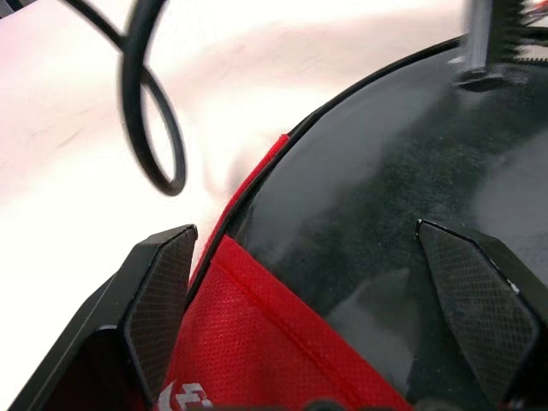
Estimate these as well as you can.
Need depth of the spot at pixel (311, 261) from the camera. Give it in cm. 10.6cm
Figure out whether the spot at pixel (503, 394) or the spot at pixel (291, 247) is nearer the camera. The spot at pixel (503, 394)
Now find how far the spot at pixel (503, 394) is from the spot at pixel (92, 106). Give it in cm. 25.0cm
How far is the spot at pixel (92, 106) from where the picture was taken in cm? 22.4cm
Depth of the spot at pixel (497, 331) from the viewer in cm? 6.7cm
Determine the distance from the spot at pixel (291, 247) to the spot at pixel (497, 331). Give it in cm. 5.8cm
